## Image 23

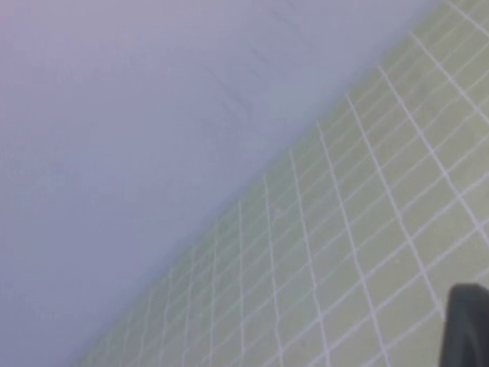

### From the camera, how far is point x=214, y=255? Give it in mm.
780

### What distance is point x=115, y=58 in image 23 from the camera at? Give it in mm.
746

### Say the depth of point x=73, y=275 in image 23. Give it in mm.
916

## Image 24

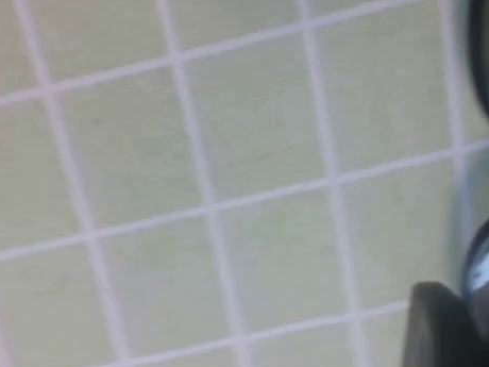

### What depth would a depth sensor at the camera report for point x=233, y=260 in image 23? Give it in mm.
727

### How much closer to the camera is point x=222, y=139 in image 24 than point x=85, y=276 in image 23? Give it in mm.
704

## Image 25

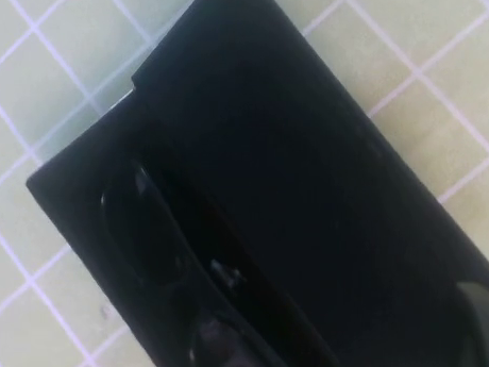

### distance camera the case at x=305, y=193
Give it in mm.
244

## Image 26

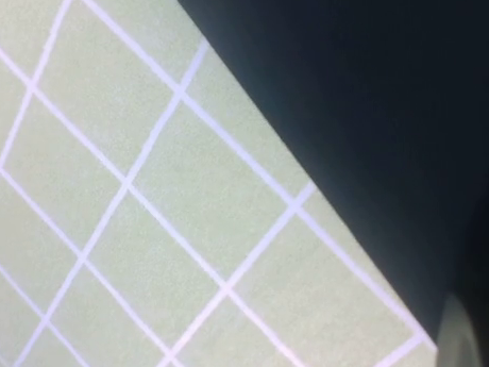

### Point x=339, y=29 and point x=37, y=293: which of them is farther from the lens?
point x=37, y=293

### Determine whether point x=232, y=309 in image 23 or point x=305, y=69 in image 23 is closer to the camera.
point x=232, y=309 in image 23

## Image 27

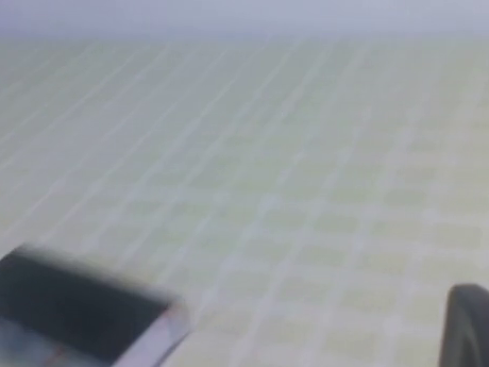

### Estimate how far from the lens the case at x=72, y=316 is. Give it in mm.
455

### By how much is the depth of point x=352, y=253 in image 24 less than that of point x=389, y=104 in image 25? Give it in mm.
78

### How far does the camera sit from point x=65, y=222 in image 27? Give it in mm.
642

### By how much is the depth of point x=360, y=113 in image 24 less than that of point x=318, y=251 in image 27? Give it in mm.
311

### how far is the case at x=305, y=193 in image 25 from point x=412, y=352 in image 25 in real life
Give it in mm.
70

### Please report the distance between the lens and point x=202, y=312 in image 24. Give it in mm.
227

